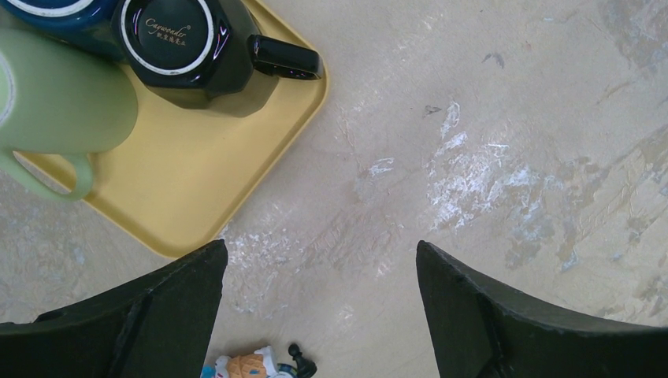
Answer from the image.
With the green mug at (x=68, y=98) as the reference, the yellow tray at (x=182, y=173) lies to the right in the picture.
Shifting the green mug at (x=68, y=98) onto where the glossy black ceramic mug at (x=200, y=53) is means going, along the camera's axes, 10 centimetres right, 1 centimetre up and 4 centimetres back.
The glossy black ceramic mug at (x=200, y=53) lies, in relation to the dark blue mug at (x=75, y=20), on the right side of it in the image.
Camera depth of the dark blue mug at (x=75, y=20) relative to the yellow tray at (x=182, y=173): closer.
